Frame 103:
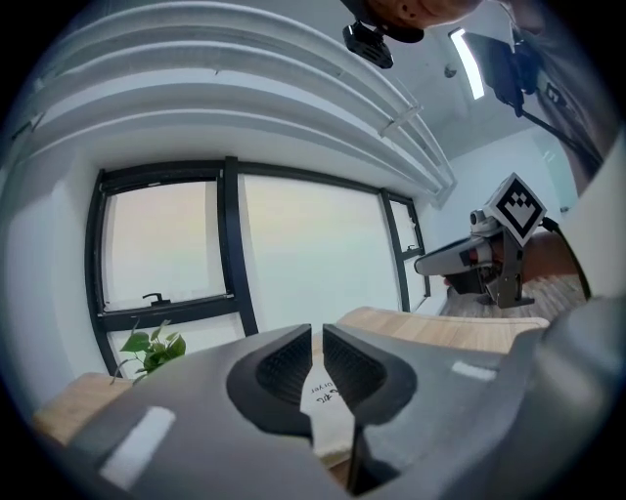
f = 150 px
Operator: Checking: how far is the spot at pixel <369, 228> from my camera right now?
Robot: 145.9 centimeters
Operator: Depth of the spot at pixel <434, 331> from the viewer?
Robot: 36.2 centimeters
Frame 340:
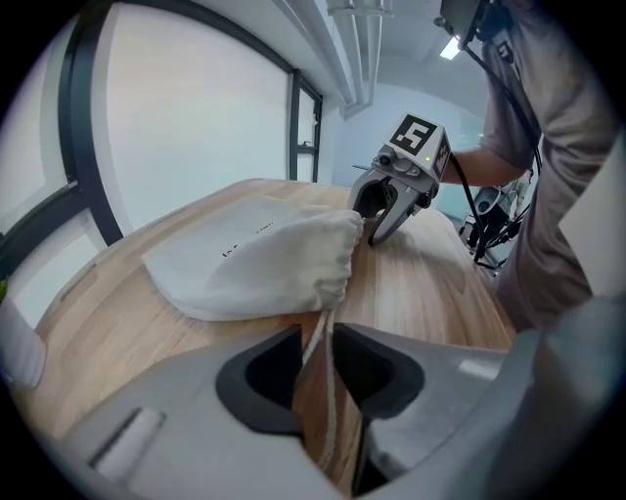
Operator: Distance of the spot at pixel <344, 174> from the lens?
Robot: 235.7 centimeters
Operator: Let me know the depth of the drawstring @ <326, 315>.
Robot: 12.9 centimeters
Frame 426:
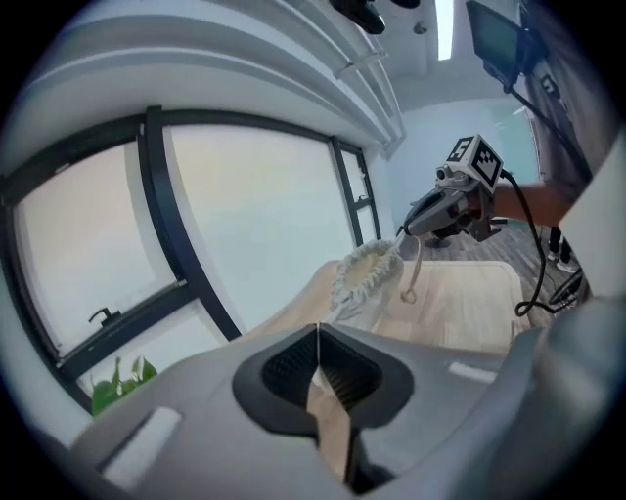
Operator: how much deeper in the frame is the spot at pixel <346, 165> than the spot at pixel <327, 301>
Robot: 125.3 centimeters
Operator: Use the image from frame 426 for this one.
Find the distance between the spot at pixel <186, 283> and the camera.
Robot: 51.6 centimeters
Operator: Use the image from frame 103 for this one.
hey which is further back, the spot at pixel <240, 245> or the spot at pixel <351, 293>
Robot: the spot at pixel <351, 293>
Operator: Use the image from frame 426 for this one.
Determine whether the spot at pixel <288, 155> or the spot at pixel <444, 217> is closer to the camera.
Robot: the spot at pixel <444, 217>
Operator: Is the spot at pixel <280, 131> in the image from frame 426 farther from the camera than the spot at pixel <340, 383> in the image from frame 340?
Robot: yes
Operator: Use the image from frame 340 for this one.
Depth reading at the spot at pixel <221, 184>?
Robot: 81.0 centimeters
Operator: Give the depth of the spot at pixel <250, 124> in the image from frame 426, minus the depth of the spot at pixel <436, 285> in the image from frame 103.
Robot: -115.8 centimeters
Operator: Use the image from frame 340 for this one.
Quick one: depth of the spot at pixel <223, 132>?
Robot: 66.4 centimeters
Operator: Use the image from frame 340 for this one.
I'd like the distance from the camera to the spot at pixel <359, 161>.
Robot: 235.4 centimeters
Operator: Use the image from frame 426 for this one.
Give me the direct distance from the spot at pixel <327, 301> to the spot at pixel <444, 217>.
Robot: 40.3 centimeters
